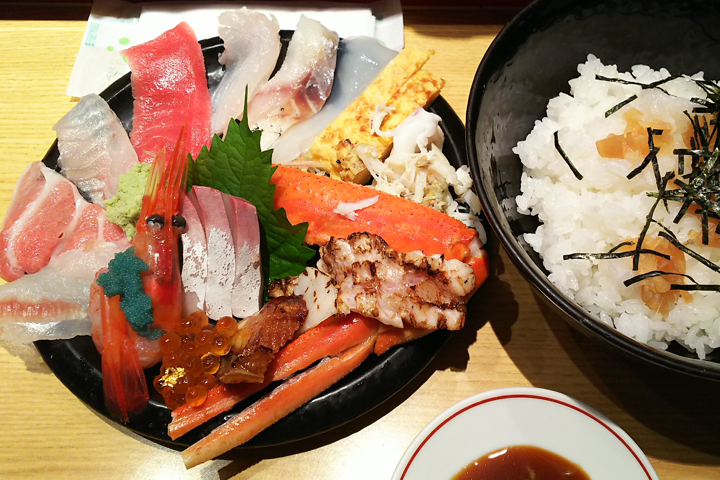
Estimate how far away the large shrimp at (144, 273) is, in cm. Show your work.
Edges: (184, 127), (125, 421)
Actual span ~ 12.4 cm
Span in pixels = sqrt((184 - 125)**2 + (421 - 127)**2) = 300 px
Focal length ~ 730 px
Distance from the camera = focal length * actual span / span in pixels = 730 * 12.4 / 300 = 30.2 cm
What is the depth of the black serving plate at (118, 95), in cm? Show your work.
Edges: (43, 161), (465, 161)
Actual span ~ 19.9 cm
Span in pixels = 465 - 43 = 422 px
Distance from the camera = focal length * actual span / span in pixels = 730 * 19.9 / 422 = 34.4 cm
